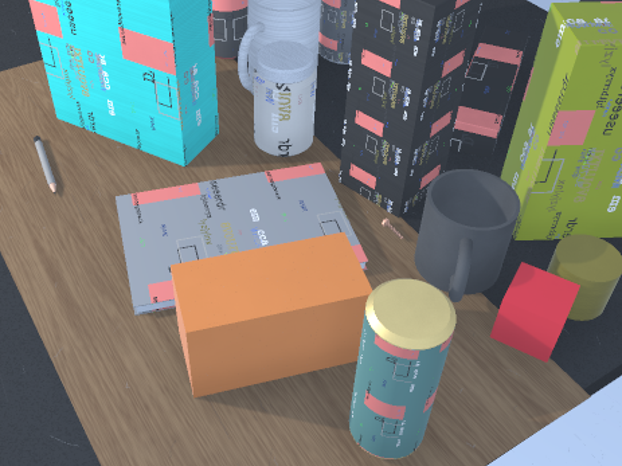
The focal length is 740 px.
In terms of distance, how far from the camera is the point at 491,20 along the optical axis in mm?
955

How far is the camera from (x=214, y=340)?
0.500m

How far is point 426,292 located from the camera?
44.6cm

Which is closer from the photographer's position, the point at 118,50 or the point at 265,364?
the point at 265,364

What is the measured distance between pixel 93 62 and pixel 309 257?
0.312 m

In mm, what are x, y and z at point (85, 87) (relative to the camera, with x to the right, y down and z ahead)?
(-224, -144, 718)

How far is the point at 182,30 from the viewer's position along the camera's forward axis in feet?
2.069

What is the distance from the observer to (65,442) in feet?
1.676

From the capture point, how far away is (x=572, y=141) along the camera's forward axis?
59.5 cm

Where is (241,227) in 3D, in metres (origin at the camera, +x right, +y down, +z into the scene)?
(-0.062, -0.005, 0.652)

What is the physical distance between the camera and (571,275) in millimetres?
584

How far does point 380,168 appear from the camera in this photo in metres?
0.666

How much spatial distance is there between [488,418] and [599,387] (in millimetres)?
110

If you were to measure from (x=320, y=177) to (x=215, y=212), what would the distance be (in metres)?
0.109

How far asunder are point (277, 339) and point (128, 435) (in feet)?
0.411
